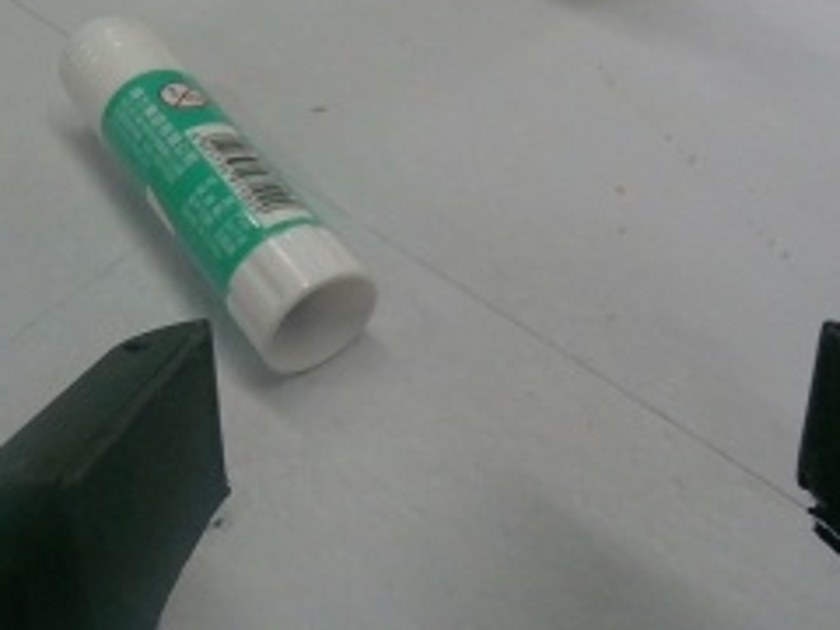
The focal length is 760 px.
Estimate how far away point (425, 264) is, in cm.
16.9
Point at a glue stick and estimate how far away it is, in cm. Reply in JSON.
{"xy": [281, 271], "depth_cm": 13.6}
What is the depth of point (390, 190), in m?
0.182
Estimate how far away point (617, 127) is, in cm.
19.9
